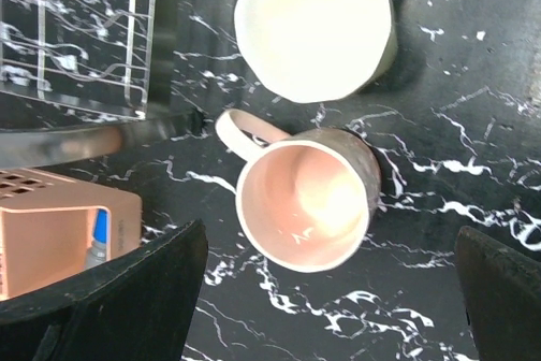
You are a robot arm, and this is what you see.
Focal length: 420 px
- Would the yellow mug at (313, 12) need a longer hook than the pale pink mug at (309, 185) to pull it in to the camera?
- no
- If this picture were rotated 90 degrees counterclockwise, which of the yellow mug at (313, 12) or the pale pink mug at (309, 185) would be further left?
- the yellow mug
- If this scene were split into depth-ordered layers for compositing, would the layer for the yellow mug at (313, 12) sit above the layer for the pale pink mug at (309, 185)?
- yes
